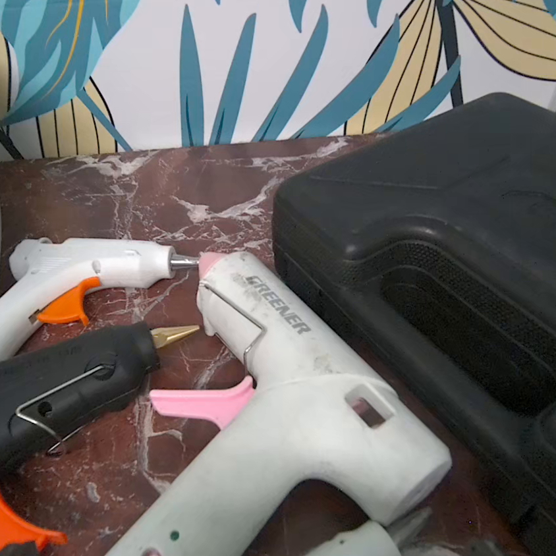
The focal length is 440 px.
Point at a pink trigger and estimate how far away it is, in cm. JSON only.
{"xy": [215, 404], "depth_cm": 20.1}
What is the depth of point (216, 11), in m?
0.366
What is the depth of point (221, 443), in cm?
18.1
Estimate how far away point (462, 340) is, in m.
0.207
